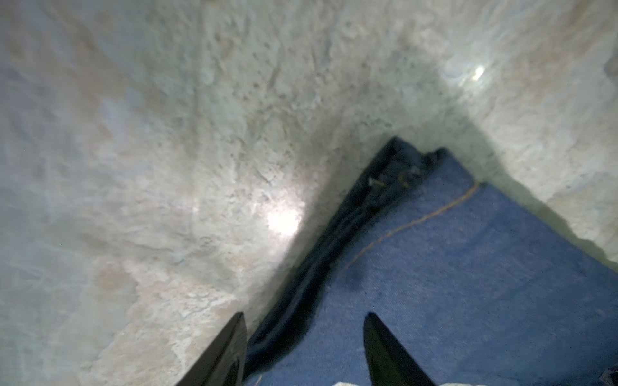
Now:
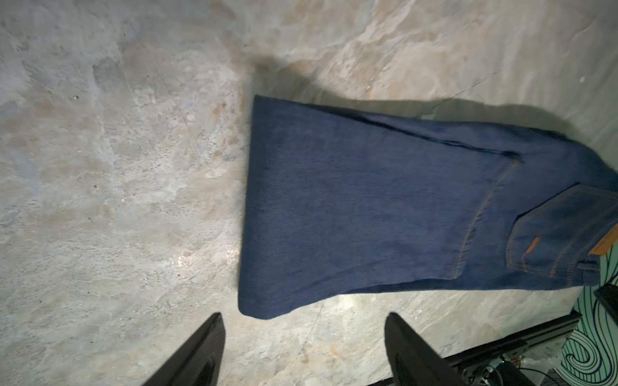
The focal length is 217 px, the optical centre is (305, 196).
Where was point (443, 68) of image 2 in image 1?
out of view
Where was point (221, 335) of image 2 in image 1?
on the gripper
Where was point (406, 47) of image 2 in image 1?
out of view
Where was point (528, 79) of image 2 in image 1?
out of view
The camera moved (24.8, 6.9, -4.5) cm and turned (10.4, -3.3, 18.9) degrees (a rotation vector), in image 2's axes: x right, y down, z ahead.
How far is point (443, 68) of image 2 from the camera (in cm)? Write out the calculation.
In image 1: out of view, so can't triangulate
Depth ≈ 21.6 cm
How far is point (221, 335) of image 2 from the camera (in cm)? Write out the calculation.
In image 1: it moves with the camera, so can't triangulate
Depth ≈ 9.0 cm
